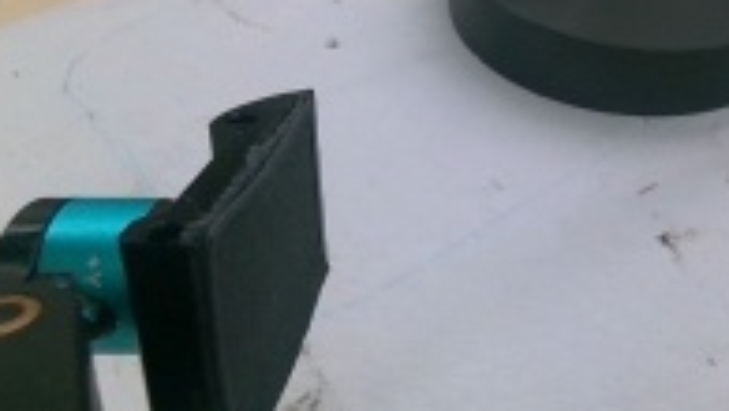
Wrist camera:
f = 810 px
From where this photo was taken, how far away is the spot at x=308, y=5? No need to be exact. Its depth is about 35 cm.
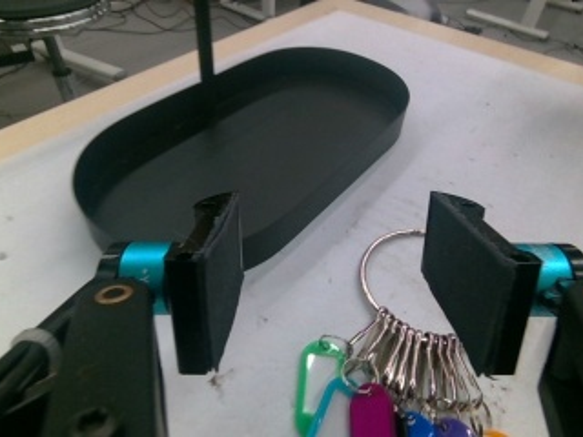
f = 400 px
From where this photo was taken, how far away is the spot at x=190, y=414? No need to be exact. Its depth is about 18 cm.
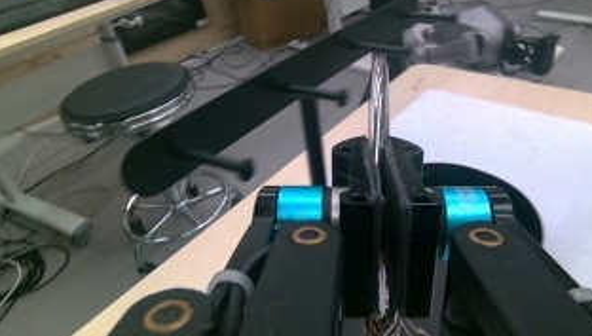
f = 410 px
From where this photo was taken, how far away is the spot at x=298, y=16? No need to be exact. Its depth is about 244 cm.
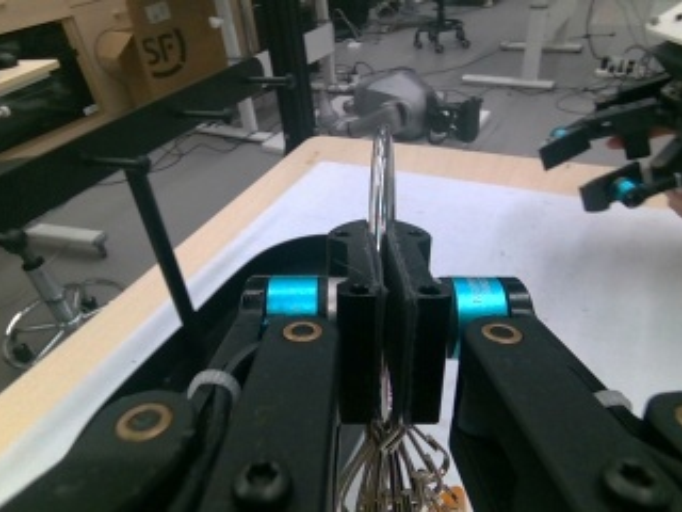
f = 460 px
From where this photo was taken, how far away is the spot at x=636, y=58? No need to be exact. Its depth is about 259 cm.
